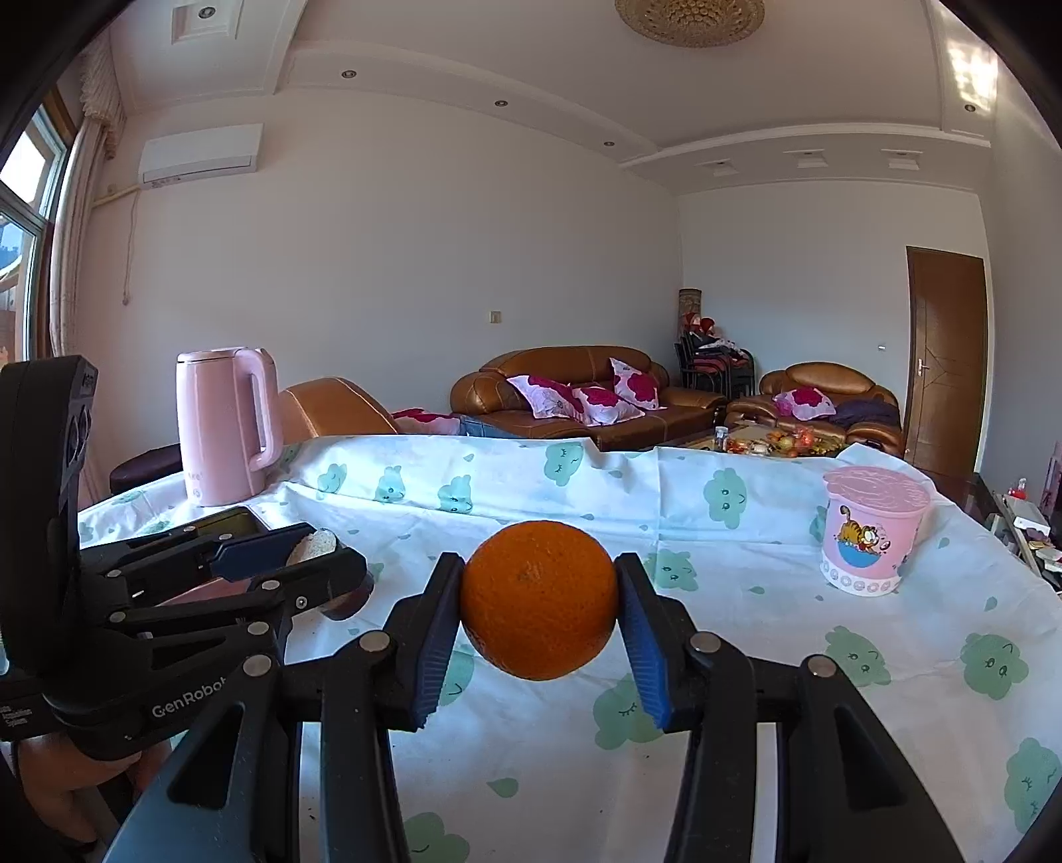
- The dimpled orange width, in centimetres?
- The dimpled orange is approximately 4.1cm in width.
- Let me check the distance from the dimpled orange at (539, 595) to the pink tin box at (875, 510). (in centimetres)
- distance from the dimpled orange at (539, 595) to the pink tin box at (875, 510) is roughly 28.0cm
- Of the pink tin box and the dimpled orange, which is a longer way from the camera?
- In this photo, of the pink tin box and the dimpled orange, the more distant one is the pink tin box.
